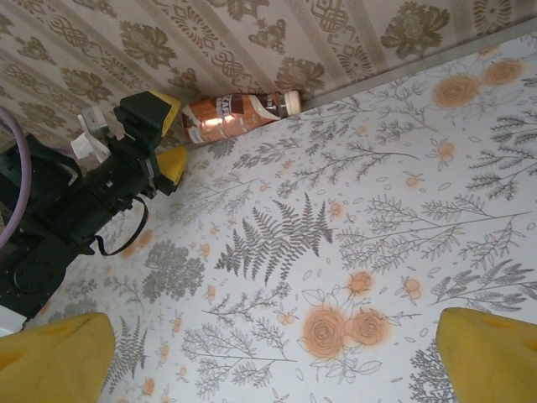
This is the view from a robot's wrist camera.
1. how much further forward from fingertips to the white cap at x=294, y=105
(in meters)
0.377 m
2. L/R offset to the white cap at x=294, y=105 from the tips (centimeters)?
Right by 3.2 cm
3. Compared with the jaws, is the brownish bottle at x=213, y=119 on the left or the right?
Left
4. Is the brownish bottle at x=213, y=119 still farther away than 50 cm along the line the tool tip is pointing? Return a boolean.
False
